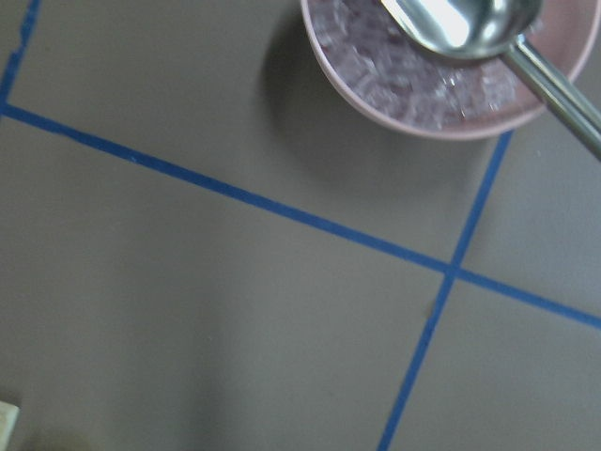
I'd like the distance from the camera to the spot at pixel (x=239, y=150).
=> Approx. 0.360 m
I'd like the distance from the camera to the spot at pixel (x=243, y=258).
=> Approx. 0.366 m
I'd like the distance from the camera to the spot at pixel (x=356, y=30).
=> Approx. 0.320 m
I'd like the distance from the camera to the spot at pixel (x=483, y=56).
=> Approx. 0.273 m
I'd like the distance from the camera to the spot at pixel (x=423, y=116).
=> Approx. 0.316 m
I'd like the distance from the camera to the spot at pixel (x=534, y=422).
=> Approx. 0.401 m
